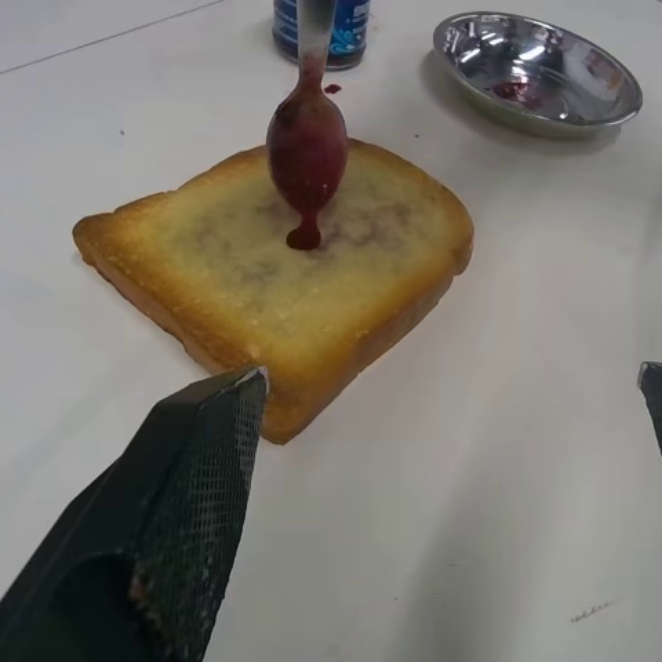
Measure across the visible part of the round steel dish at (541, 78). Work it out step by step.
Physical size ~ 13.8 cm
Opposite edges: (433, 39), (636, 113)
Apparent size = sqrt((636 - 433)**2 + (113 - 39)**2) = 216 px
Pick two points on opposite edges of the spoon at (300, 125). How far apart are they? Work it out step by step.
Physical size ~ 2.5 cm
Opposite edges: (269, 125), (345, 125)
Apparent size = 345 - 269 = 76 px
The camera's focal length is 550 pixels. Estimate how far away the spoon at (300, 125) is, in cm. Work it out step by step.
Distance from the camera = focal length * physical size / apparent size = 550 * 2.5 / 76 = 18.1 cm
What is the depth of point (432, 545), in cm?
16.8
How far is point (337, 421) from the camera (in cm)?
18.8
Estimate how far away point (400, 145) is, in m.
0.304
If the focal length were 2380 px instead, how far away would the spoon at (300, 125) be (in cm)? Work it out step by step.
Distance from the camera = focal length * physical size / apparent size = 2380 * 2.5 / 76 = 78.3 cm
